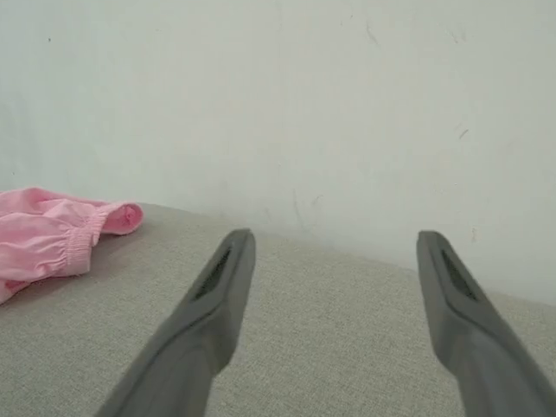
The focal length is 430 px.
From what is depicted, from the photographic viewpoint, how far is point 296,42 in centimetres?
53.6

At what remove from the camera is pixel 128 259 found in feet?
1.573

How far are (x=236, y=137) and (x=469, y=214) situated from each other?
36.5cm

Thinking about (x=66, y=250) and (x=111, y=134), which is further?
(x=111, y=134)

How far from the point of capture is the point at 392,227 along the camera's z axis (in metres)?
0.581

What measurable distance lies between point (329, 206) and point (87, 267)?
324 millimetres

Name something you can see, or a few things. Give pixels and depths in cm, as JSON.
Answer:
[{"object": "garment", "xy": [3, 246], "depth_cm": 42.3}]

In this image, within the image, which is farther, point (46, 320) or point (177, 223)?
point (177, 223)

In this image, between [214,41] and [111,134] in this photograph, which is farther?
[111,134]

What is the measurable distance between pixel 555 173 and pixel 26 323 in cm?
52.3

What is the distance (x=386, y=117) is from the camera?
509 mm

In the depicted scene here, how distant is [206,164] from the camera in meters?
0.750

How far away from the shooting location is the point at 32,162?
1.106 meters

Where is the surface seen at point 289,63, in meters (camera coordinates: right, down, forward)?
(0.015, -0.190, 0.558)

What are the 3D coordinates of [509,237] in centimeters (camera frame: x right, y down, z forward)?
(27.7, 3.6, 48.4)

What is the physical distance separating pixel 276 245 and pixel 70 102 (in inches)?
24.47

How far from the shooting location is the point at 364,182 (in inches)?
22.65

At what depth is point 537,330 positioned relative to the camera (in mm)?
343
